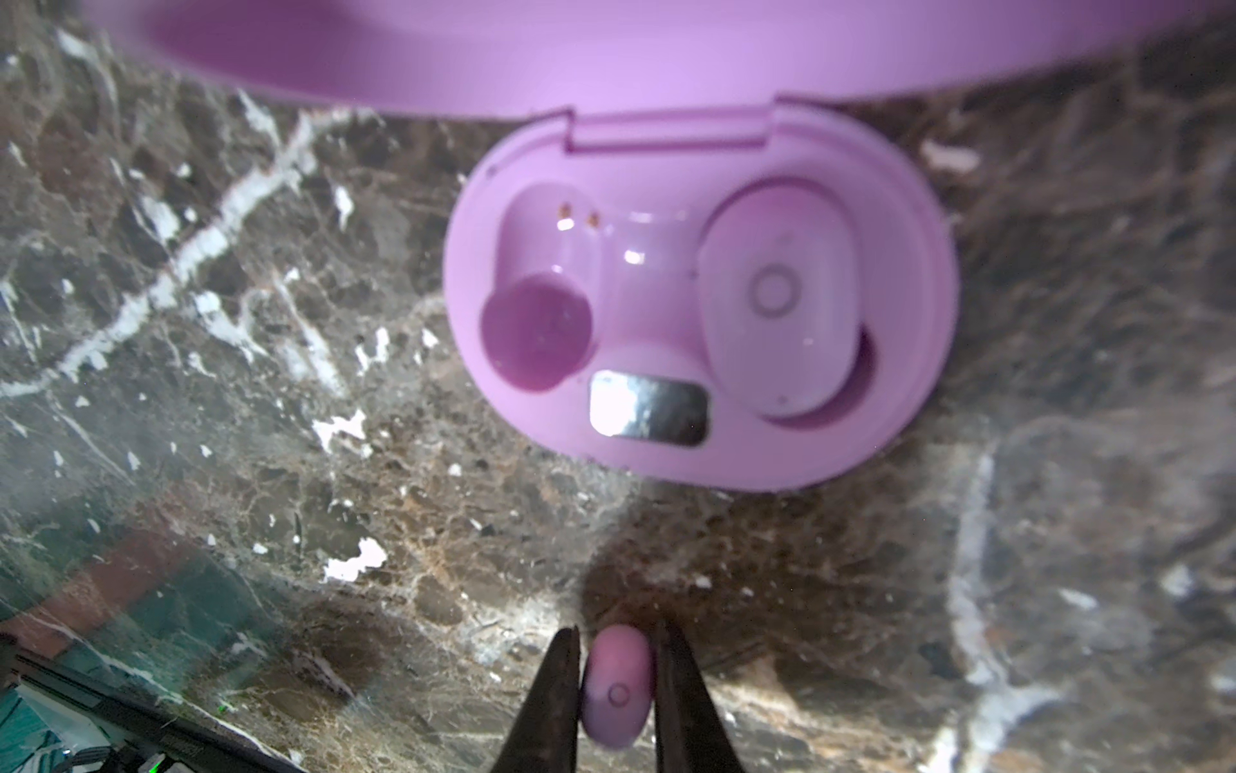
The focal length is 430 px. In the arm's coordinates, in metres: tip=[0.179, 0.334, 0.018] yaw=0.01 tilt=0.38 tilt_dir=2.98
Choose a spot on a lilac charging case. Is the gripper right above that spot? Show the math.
Lilac charging case: pixel (696, 301)
Where the gripper would land: (608, 649)
Offset right in the picture ≈ 0.016 m
Offset up in the picture ≈ 0.074 m
Picture right, in the arm's axes = (cos(yaw), sin(yaw)) = (cos(0.01), sin(0.01)) = (1.000, 0.010)
Picture up, in the arm's axes = (-sin(yaw), cos(yaw)) = (-0.010, 1.000)
Move = offset right * picture right + offset up * picture up = 0.016 * (1.000, 0.010) + 0.074 * (-0.010, 1.000) = (0.015, 0.074) m
New position = tip + move = (0.179, 0.334) + (0.015, 0.074) = (0.194, 0.408) m
Distance to move = sqrt(0.015^2 + 0.074^2) = 0.076 m
Lined up (within 0.02 m)? 0.076 >= 0.02, so no
